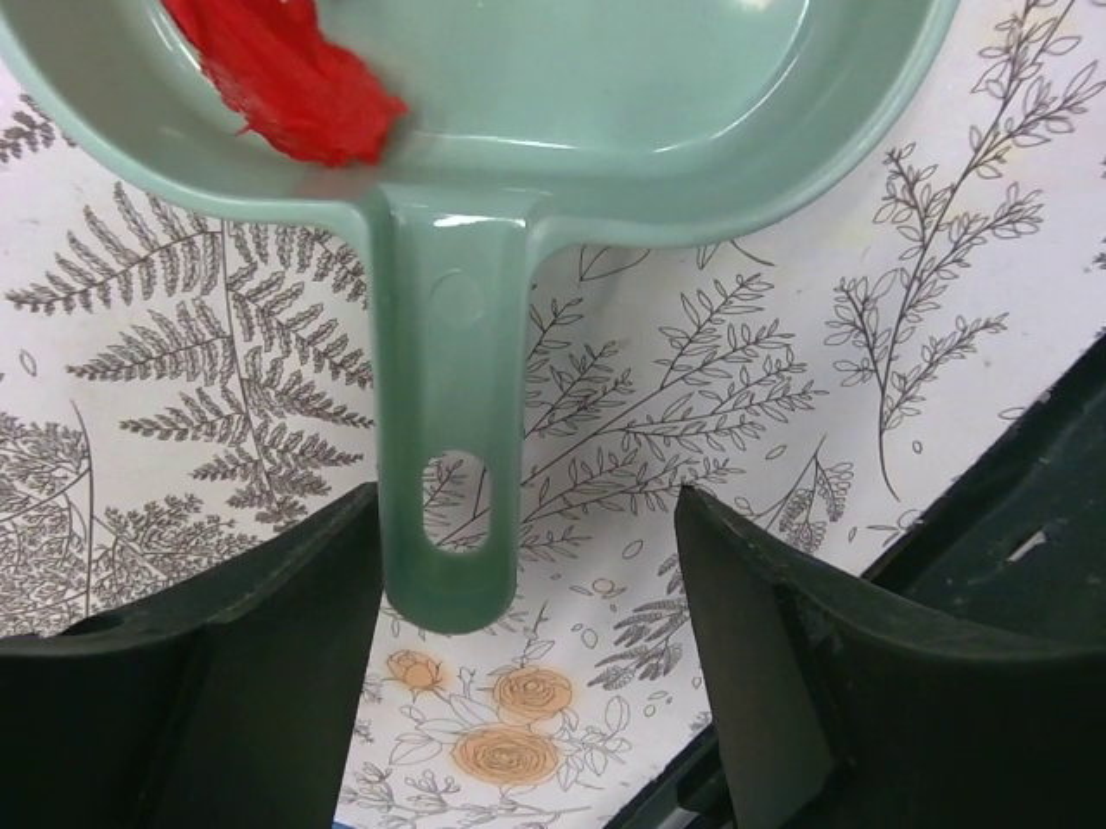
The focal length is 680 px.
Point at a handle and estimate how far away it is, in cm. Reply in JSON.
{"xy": [451, 272], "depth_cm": 10.6}
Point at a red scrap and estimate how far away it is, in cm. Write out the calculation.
Pixel: (305, 94)
Edges: (236, 110), (323, 34)
Size in the image = √((323 − 236)² + (110 − 34)²) = 116 px
Physical size ≈ 2.0 cm
Depth = focal length × physical size ÷ size in the image = 680 × 2.0 ÷ 116 = 11.7 cm
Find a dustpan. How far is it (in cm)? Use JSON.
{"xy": [574, 121], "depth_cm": 12.7}
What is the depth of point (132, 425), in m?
0.172
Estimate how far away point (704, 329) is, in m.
0.149
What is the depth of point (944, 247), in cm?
13.6
